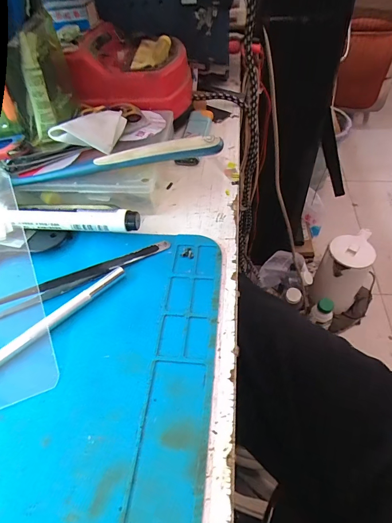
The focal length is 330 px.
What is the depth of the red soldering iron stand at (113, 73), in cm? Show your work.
Endpoints: (65, 59), (192, 79)
Actual size ≈ 12.2 cm
Size in pixels = √((192 - 65)² + (79 - 59)²) = 129 px
Distance = focal length × actual size / size in pixels = 330 × 12.2 / 129 = 31.2 cm
